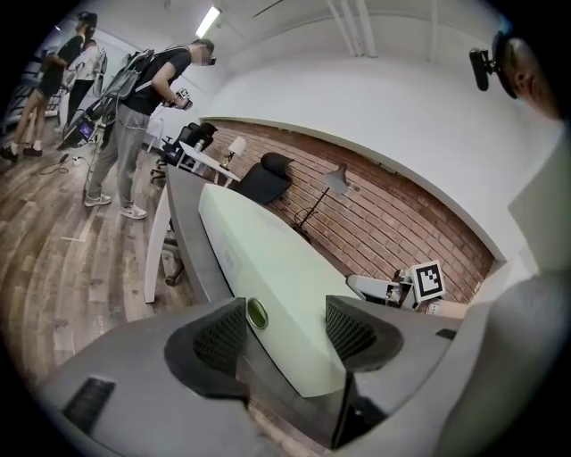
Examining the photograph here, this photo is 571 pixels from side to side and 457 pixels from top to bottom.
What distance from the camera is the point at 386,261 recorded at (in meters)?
0.68

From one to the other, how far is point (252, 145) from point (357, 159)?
1197 millimetres

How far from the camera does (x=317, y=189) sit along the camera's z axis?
959 millimetres

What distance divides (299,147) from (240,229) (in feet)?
3.88

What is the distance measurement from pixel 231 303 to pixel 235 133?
7.573 ft

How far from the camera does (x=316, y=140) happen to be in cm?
101.9

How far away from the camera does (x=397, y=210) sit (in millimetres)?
681

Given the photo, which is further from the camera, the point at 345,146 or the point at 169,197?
the point at 345,146

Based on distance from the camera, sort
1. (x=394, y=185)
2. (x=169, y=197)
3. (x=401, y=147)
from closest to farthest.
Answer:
(x=169, y=197), (x=401, y=147), (x=394, y=185)

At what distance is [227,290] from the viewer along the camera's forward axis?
0.15 m

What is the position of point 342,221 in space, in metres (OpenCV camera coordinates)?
(0.365, -0.049, 0.842)

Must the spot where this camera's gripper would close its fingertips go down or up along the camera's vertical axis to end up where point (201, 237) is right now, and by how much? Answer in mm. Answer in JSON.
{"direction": "up", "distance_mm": 39}

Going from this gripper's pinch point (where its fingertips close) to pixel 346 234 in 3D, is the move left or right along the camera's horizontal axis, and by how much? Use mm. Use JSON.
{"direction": "right", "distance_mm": 376}

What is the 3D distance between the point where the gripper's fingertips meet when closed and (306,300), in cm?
3.0

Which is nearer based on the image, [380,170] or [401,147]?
[401,147]

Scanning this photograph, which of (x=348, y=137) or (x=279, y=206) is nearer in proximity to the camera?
(x=348, y=137)

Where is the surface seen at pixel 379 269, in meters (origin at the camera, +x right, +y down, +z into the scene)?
(0.552, 0.236, 0.689)

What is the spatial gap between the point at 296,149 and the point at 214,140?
1895 mm

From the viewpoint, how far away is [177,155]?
56.68 inches

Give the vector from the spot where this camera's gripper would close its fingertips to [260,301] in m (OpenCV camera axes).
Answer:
(-0.033, 0.016, 0.009)

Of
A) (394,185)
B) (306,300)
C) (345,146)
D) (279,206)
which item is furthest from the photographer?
(279,206)

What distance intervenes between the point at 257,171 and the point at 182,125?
3.76 metres

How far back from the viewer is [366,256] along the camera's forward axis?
2.424 feet

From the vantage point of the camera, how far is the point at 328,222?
0.88 m

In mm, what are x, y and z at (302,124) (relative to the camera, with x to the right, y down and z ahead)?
(137, -864, 944)

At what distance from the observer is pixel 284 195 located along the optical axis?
1090 mm

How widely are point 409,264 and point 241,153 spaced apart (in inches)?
68.56
